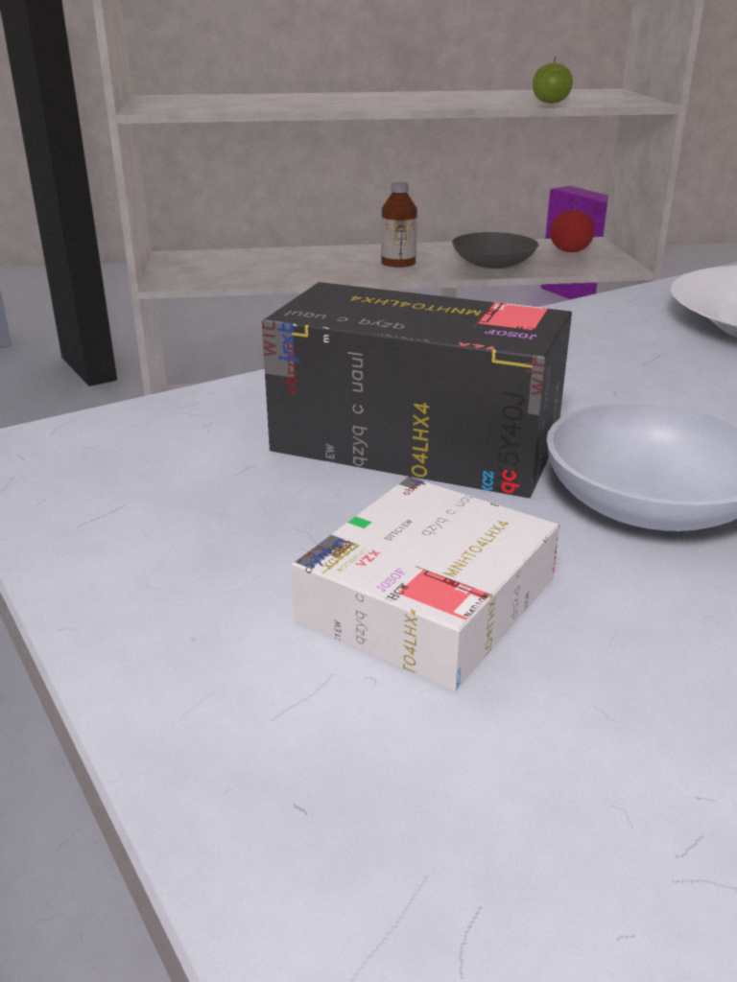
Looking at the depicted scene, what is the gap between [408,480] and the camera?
0.39 m

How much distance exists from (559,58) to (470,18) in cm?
38.2

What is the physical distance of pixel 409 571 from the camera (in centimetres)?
33.4

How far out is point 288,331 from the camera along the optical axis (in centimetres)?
44.0

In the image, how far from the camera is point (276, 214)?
11.975 feet

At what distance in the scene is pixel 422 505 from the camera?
375 millimetres

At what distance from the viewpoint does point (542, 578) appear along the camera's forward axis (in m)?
0.36

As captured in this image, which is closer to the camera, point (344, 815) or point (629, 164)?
point (344, 815)

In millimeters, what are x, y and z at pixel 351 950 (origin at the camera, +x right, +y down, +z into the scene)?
(-4, 118, 234)

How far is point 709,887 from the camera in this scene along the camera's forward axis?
25.0 centimetres

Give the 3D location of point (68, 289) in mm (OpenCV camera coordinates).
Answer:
(-809, -545, 2460)

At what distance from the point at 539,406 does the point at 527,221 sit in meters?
3.60

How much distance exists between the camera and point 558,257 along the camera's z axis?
1688 mm

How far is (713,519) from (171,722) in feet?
0.77

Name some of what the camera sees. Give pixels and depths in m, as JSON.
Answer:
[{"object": "box", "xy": [416, 385], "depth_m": 0.428}]

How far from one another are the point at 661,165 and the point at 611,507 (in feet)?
4.39

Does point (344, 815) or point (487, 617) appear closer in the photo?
point (344, 815)

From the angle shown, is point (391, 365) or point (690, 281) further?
point (690, 281)
